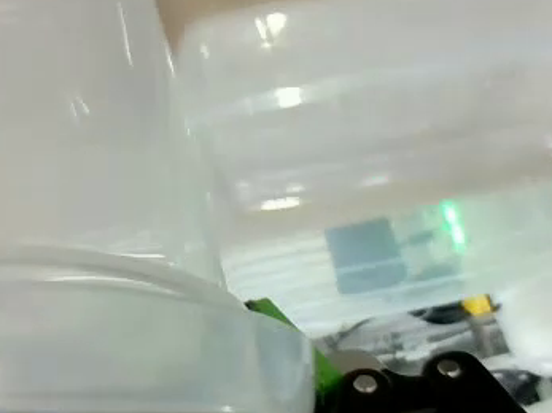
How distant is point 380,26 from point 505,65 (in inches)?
3.96

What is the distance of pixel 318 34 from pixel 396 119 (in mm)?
94

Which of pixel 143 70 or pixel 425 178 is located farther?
pixel 425 178

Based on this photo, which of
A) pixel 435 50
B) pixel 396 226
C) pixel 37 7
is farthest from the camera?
pixel 396 226

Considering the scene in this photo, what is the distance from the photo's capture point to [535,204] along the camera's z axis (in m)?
0.44

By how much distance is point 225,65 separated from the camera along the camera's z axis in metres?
0.34

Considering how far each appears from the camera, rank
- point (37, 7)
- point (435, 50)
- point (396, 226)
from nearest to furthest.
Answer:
1. point (37, 7)
2. point (435, 50)
3. point (396, 226)

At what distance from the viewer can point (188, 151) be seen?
372mm

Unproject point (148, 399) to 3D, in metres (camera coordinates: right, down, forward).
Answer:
(-0.021, 0.033, 0.091)

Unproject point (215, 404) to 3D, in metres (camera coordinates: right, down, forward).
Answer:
(-0.010, 0.035, 0.098)

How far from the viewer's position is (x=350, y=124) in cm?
38.9

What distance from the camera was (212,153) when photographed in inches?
15.31

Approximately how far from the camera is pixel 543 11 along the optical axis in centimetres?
33.6

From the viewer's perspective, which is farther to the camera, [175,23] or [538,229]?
[538,229]

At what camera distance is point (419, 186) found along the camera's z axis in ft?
1.47

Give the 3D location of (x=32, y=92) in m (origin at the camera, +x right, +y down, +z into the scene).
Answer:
(-0.130, -0.061, 0.287)

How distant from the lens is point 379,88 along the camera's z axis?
0.37 meters

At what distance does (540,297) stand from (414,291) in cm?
18.5

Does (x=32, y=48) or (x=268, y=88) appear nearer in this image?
(x=32, y=48)

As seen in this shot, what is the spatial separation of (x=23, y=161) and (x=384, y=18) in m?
0.23

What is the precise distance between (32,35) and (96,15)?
0.115 ft

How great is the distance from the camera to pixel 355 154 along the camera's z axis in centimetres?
41.1

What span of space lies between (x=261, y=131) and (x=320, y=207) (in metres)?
0.10
